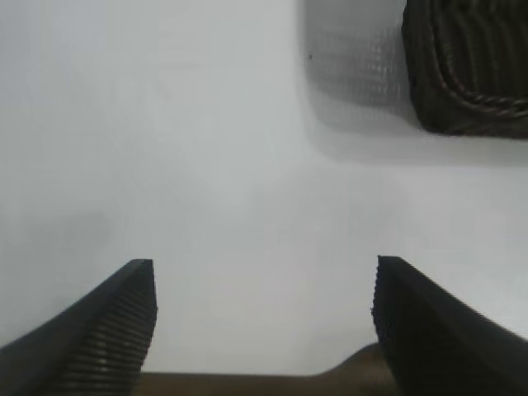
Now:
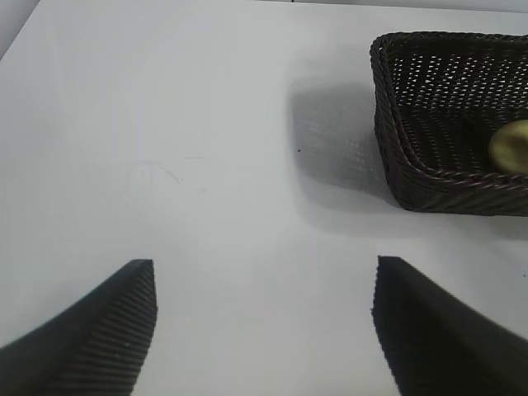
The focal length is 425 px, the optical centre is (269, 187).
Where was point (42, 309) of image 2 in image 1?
[27, 242]
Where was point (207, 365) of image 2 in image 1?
[206, 302]
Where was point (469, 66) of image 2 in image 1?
out of view
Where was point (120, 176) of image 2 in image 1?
[103, 87]
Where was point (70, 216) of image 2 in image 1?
[49, 136]
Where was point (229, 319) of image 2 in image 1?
[229, 255]
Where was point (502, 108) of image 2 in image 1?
out of view
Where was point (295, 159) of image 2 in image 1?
[306, 68]
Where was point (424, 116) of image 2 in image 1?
[465, 12]
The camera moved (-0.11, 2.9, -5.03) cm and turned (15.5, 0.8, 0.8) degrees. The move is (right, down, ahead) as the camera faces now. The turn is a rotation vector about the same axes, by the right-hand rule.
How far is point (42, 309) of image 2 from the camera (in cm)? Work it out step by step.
Same point in image 1: (27, 242)
Lens distortion: small
With the camera's turn undone = (27, 242) rotated by (-15.5, -0.8, -0.8) degrees = (1, 371)
Shift in y = 371 - 309 = 62 px
Pixels from centre = 371 - 187 = 184 px
Depth = (focal length * move down - pixels from centre * move ahead) / shift = (425 * 2.9 - 184 * (-5.03)) / 62 = (1232.5 - (-925.52)) / 62 = 2158.02 / 62 = 34.8 cm
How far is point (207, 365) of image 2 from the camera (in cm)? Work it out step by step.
Same point in image 1: (206, 302)
Lens distortion: small
With the camera's turn undone = (206, 302) rotated by (-15.5, -0.8, -0.8) degrees = (194, 440)
Shift in y = 440 - 365 = 75 px
Pixels from centre = 440 - 187 = 253 px
Depth = (focal length * move down - pixels from centre * move ahead) / shift = (425 * 2.9 - 253 * (-5.03)) / 75 = (1232.5 - (-1272.59)) / 75 = 2505.09 / 75 = 33.4 cm
